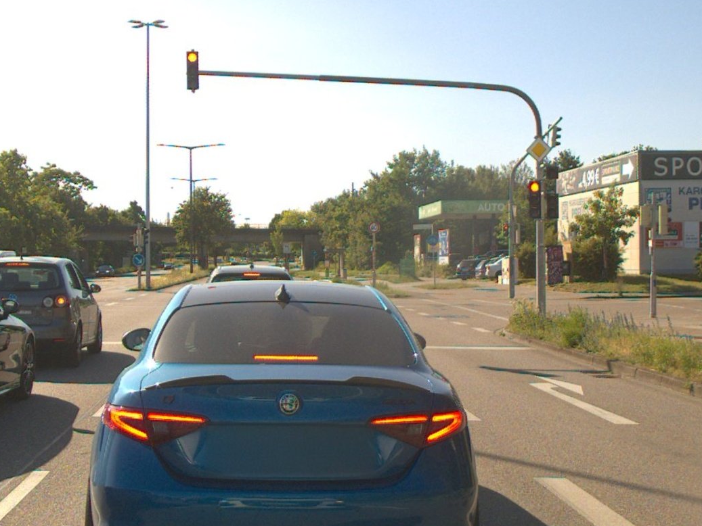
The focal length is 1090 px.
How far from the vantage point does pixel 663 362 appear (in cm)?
1585

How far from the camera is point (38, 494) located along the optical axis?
23.4ft

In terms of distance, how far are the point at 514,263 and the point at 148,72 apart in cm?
2279

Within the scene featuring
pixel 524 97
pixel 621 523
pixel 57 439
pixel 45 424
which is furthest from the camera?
pixel 524 97

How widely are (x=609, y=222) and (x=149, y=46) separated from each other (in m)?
26.7

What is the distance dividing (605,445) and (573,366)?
8.04 m

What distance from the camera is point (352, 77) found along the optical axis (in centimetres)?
2475

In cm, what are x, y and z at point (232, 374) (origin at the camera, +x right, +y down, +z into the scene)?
(-51, 46, 467)

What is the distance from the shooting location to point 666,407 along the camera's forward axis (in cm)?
1269

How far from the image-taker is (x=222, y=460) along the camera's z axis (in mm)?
4541

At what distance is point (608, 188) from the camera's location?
5423 centimetres

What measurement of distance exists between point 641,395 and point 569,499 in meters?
6.76

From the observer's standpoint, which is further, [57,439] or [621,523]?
[57,439]

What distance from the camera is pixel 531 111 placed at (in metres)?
24.9

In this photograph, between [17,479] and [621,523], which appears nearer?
[621,523]

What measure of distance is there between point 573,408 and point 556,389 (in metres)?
1.84

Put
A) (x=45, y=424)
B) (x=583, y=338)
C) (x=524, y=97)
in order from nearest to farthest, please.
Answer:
(x=45, y=424) < (x=583, y=338) < (x=524, y=97)

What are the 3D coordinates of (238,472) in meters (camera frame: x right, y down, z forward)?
(-0.47, 0.83, 4.55)

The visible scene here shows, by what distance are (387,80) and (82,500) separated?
1881cm

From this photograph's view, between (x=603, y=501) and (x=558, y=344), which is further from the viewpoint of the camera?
(x=558, y=344)

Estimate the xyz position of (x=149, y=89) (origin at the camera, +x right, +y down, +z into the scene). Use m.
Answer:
(-11.32, -9.27, 60.74)

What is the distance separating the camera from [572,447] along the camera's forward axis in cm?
953

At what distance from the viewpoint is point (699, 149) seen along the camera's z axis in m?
56.8
